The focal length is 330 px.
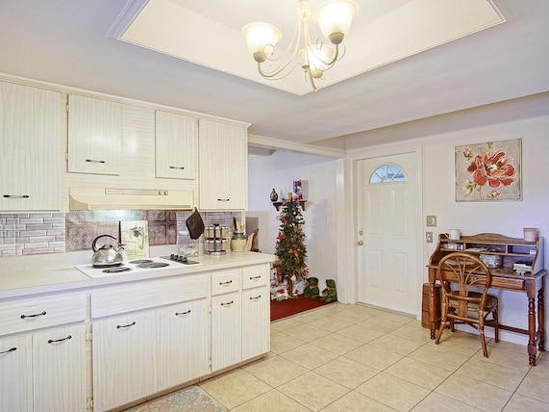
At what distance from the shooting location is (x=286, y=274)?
201 inches

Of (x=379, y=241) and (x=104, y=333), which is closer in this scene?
(x=104, y=333)

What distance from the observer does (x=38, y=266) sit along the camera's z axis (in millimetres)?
2368

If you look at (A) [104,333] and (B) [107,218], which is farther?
(B) [107,218]

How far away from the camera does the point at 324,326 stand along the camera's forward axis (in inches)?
152

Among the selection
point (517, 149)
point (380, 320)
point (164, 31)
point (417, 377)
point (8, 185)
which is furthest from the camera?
point (380, 320)

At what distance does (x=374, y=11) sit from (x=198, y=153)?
1735 millimetres

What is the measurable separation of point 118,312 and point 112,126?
4.39 feet

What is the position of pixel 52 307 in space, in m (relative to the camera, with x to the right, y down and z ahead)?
(-1.31, 0.60, 1.95)

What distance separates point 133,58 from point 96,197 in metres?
1.06

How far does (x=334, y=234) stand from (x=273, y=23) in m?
3.45

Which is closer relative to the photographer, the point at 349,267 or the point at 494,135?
the point at 494,135

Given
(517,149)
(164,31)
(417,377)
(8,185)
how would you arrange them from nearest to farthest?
(164,31) < (8,185) < (417,377) < (517,149)

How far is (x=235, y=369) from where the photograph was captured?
282cm

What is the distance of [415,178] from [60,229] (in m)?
3.80

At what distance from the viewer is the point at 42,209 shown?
7.28 feet

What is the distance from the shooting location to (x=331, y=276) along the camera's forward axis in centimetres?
506

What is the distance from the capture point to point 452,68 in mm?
2075

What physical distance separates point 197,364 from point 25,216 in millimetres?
1646

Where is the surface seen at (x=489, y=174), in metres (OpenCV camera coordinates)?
(2.25, -0.33, 3.52)

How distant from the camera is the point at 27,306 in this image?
1.87 meters

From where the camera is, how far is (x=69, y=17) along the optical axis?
1492 millimetres

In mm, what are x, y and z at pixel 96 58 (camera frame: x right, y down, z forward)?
(-1003, -831, 1866)
